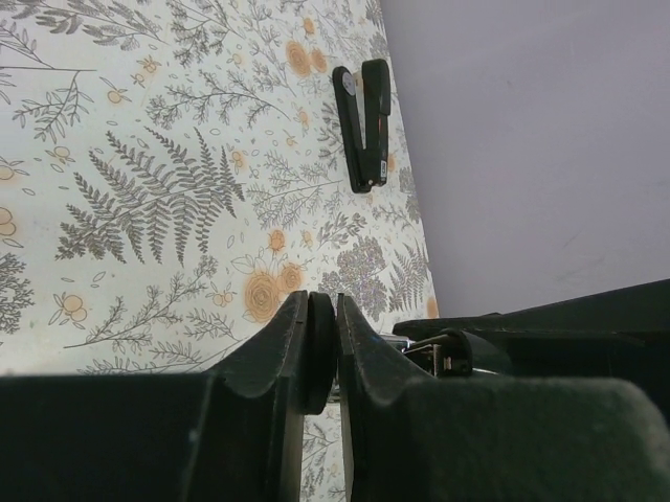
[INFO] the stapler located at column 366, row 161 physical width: 0.055 metres.
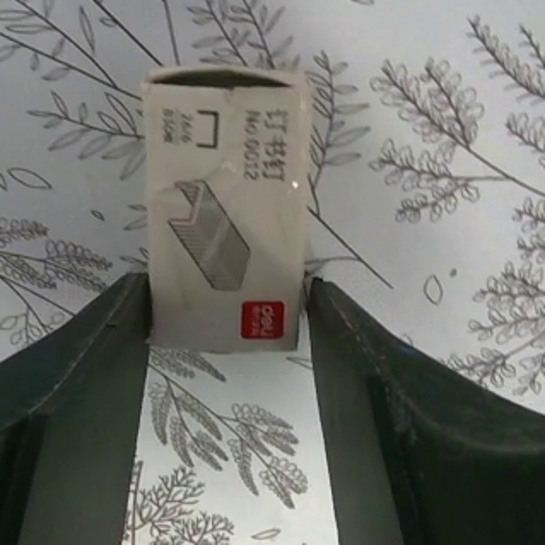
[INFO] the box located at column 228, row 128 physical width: 0.030 metres.
